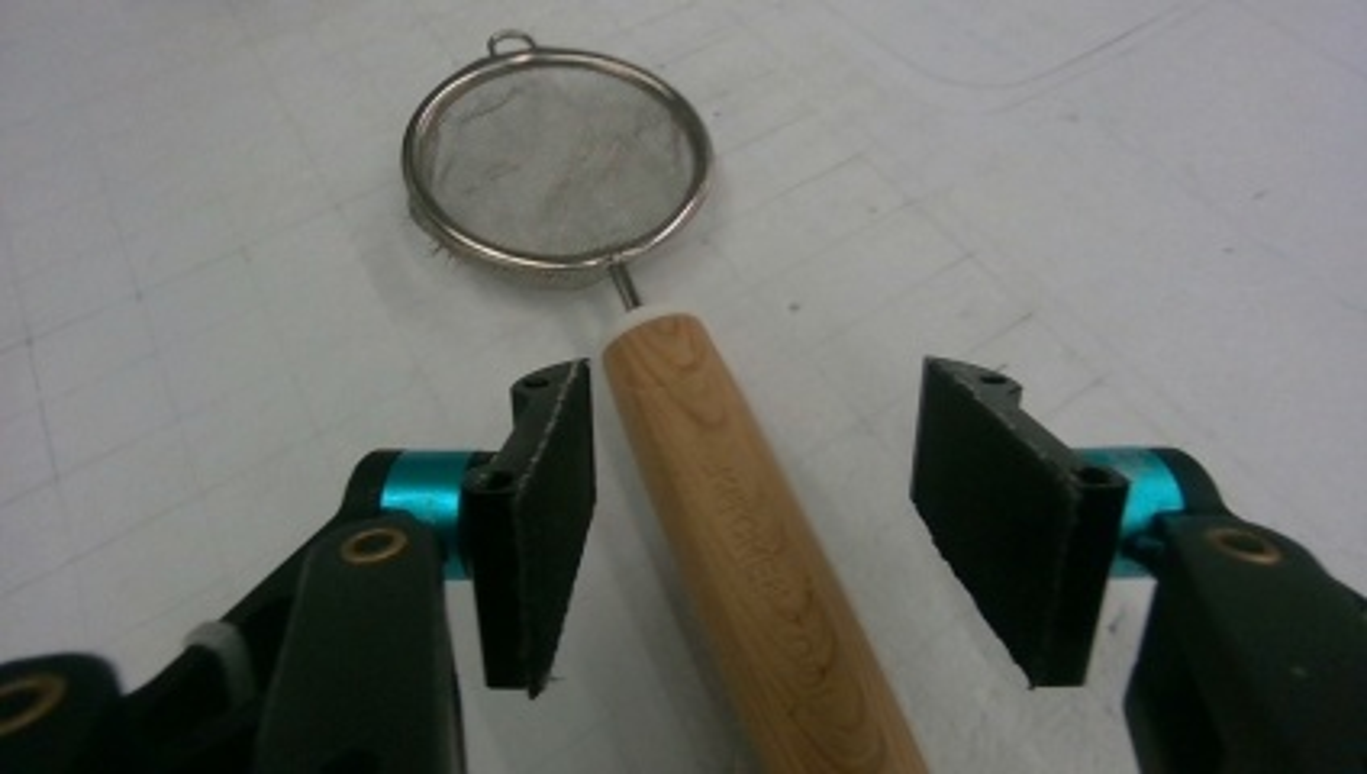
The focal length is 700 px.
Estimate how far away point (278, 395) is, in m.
0.15
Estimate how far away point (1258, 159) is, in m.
0.17
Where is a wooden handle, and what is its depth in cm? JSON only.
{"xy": [814, 701], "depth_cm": 10.1}
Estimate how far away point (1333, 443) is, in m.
0.14
